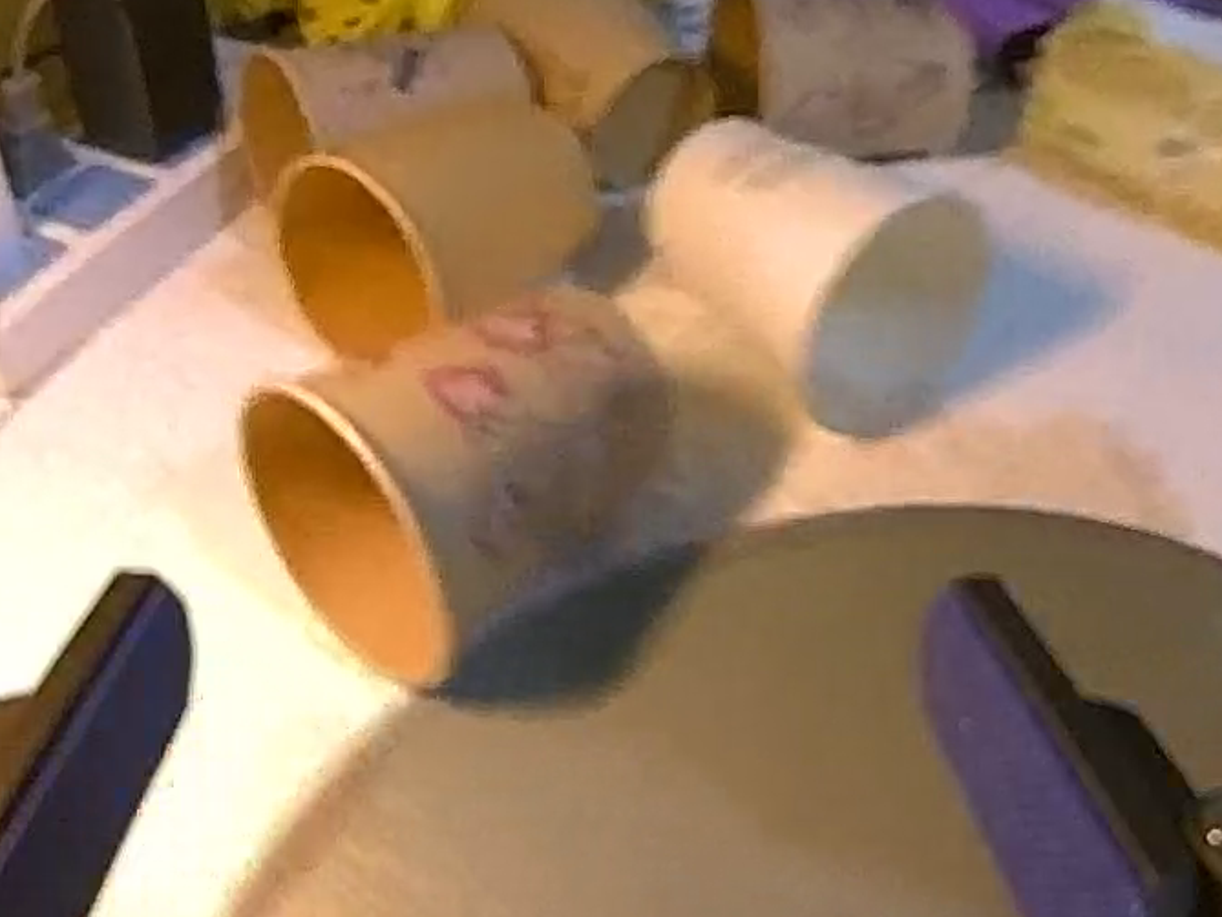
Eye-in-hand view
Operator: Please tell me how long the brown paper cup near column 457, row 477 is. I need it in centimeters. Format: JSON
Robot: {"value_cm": 9.6}
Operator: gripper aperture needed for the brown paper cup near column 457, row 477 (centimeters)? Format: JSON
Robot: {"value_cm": 5.9}
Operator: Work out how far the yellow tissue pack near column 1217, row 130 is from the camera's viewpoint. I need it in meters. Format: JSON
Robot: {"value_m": 0.334}
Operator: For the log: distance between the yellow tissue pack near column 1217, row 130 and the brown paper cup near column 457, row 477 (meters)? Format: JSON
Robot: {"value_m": 0.293}
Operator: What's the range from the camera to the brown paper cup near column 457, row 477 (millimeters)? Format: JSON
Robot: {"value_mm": 216}
